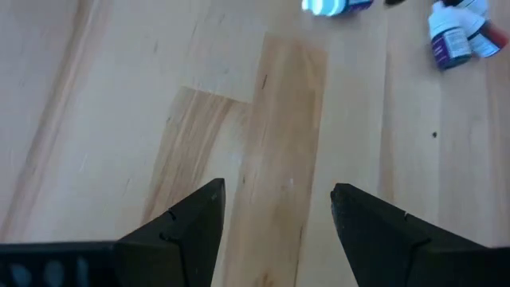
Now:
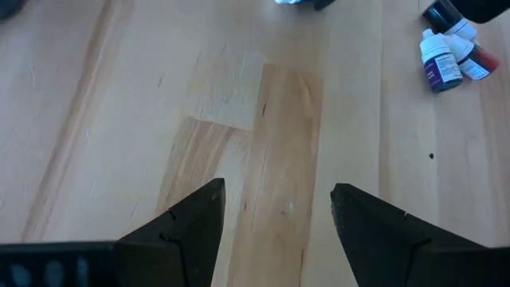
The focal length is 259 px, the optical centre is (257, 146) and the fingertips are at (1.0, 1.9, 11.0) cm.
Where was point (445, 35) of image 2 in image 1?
[456, 8]
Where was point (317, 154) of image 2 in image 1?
[319, 127]
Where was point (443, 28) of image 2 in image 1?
[454, 1]
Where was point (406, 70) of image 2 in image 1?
[413, 45]
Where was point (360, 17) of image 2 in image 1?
out of view
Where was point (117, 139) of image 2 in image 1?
[109, 109]
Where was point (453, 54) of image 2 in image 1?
[463, 28]
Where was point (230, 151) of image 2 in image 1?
[229, 123]
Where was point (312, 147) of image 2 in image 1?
[314, 121]
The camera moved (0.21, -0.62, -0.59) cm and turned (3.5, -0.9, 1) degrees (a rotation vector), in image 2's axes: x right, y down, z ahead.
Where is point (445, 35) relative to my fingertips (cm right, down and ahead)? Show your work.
Same point in image 1: (456, 8)
Lens distortion: small
With the camera's turn undone = (456, 8) rotated by (-3.5, 0.9, -1) degrees = (454, 23)
Parallax in y = 23 - 35 = -12 px
Pixels from centre = 23 - 146 = -123 px
Depth = (focal length · move down - pixels from centre · move ahead) / parallax = (259 · (-0.62) - (-123) · (-0.59)) / (-12) = (-160.58 - 72.57) / (-12) = -233.15 / (-12) = 19.4 cm
Right of the camera ≈ 14.3 cm
Down from the camera ≈ -8.5 cm
From the fingertips = (right, down, depth) - fingertips = (14.3, -8.5, 19.4) - (1.0, 1.9, 11.0) = (13.3, -10.4, 8.4) cm
Between the fingers? no
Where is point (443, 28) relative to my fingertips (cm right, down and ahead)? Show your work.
Same point in image 1: (454, 1)
Lens distortion: small
With the camera's turn undone = (454, 1) rotated by (-3.5, 0.9, -1) degrees = (452, 16)
Parallax in y = 16 - 28 = -12 px
Pixels from centre = 16 - 146 = -130 px
Depth = (focal length · move down - pixels from centre · move ahead) / parallax = (259 · (-0.62) - (-130) · (-0.59)) / (-12) = (-160.58 - 76.7) / (-12) = -237.28 / (-12) = 19.8 cm
Right of the camera ≈ 14.5 cm
Down from the camera ≈ -9.1 cm
From the fingertips = (right, down, depth) - fingertips = (14.5, -9.1, 19.8) - (1.0, 1.9, 11.0) = (13.5, -11.0, 8.8) cm
Between the fingers? no
